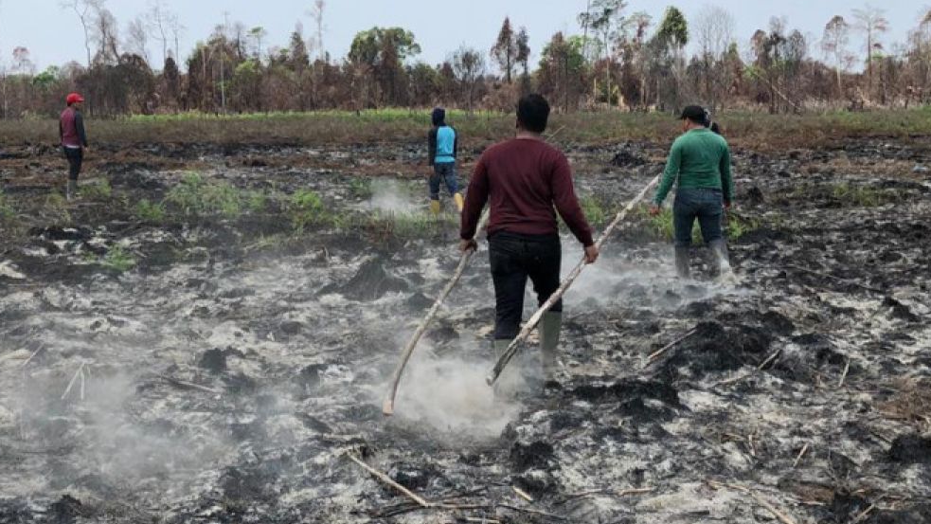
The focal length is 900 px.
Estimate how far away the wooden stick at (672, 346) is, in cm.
612.1
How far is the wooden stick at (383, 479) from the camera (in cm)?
414.8
